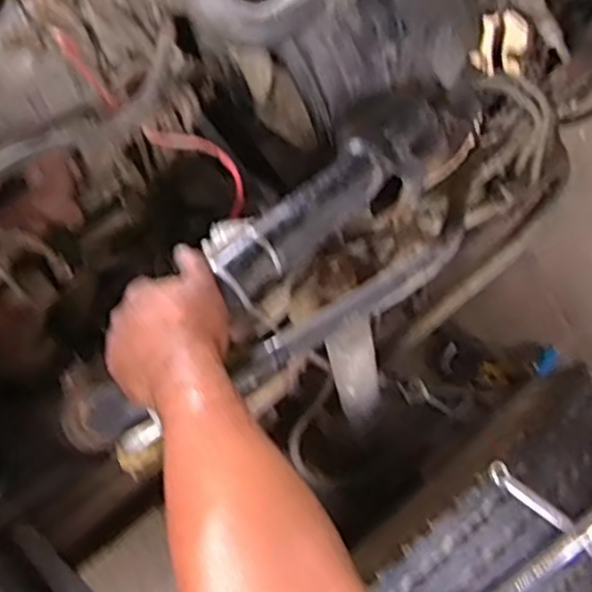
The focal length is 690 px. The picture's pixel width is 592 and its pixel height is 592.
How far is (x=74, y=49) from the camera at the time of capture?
65.8cm

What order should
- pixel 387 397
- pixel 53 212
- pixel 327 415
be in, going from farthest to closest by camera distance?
pixel 387 397 > pixel 327 415 > pixel 53 212

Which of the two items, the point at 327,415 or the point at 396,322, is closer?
the point at 327,415

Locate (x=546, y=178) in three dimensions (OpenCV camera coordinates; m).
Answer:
(0.466, -0.220, 1.280)

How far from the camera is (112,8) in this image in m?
0.674

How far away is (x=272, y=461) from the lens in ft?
1.462

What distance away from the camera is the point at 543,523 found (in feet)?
2.196

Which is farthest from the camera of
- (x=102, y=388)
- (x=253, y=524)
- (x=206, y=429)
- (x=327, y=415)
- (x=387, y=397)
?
(x=387, y=397)

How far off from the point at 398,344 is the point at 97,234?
0.752 meters

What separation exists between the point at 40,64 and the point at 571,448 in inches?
26.17

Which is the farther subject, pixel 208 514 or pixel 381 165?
pixel 381 165

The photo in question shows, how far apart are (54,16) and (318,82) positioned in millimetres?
287

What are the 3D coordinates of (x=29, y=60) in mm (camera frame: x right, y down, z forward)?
(-258, -228, 652)

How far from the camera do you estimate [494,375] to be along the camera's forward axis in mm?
1404

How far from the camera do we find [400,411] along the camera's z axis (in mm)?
1433

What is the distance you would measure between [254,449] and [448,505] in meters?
0.321

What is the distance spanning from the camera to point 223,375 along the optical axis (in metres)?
0.522

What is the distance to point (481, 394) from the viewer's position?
1397 mm

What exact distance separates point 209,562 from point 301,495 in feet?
0.247

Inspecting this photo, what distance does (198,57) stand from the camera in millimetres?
935

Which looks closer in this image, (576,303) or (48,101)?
(48,101)

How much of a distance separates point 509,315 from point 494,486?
88.9cm

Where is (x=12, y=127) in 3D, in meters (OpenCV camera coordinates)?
(-0.281, -0.168, 0.672)
